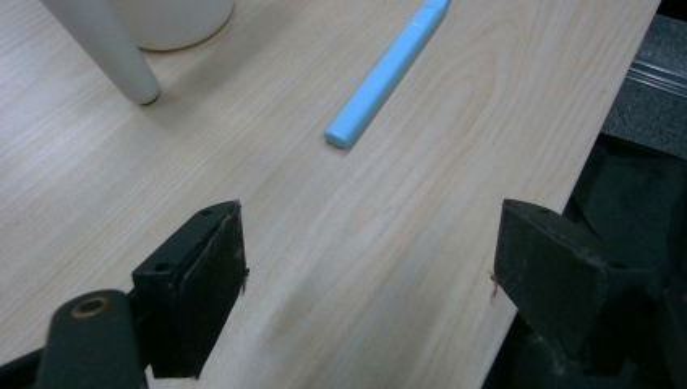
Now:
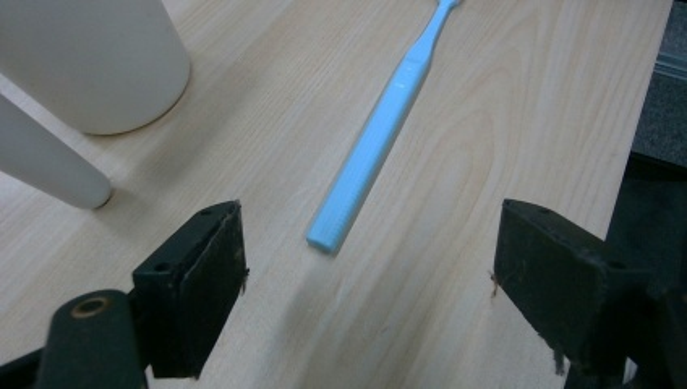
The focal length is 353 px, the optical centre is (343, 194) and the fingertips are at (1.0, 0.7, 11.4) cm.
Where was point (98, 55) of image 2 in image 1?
out of view
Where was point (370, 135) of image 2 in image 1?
[386, 60]
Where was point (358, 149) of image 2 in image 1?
[376, 70]
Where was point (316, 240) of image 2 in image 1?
[333, 134]
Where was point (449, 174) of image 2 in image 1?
[454, 97]
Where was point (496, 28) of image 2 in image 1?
out of view
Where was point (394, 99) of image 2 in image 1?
[411, 34]
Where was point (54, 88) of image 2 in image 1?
out of view
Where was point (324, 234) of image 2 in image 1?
[341, 129]
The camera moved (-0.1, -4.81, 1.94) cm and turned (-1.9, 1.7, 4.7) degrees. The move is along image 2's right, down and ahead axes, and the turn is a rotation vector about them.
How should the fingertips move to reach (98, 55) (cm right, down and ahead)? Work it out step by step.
In image 1: out of view, so can't triangulate
Estimated depth ~ 13.4 cm
Right of the camera = (x - centre x) * depth / focal length = (98 - 343) * 13.4 / 353 = -9.3 cm
Down from the camera = (y - centre y) * depth / focal length = (55 - 194) * 13.4 / 353 = -5.3 cm
From the fingertips = (right, down, depth) - fingertips = (-9.3, -5.3, 13.4) - (1.0, 0.7, 11.4) = (-10.3, -6.0, 2.0) cm
Between the fingers? no
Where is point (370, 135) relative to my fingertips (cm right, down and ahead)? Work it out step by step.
In image 1: (386, 60)
Lens distortion: small
Corrected for the turn = (386, 60) rotated by (1.9, -1.7, -4.7) degrees = (364, 44)
Shift in y = 44 - 135 = -91 px
Pixels from centre = 44 - 194 = -150 px
Depth = (focal length * move down - pixels from centre * move ahead) / shift = (353 * (-4.81) - (-150) * 1.94) / (-91) = (-1697.93 - (-291)) / (-91) = -1406.93 / (-91) = 15.5 cm
Right of the camera = (x - centre x) * depth / focal length = (370 - 343) * 15.5 / 353 = 1.2 cm
Down from the camera = (y - centre y) * depth / focal length = (135 - 194) * 15.5 / 353 = -2.6 cm
From the fingertips = (right, down, depth) - fingertips = (1.2, -2.6, 15.5) - (1.0, 0.7, 11.4) = (0.2, -3.3, 4.1) cm
Between the fingers? no
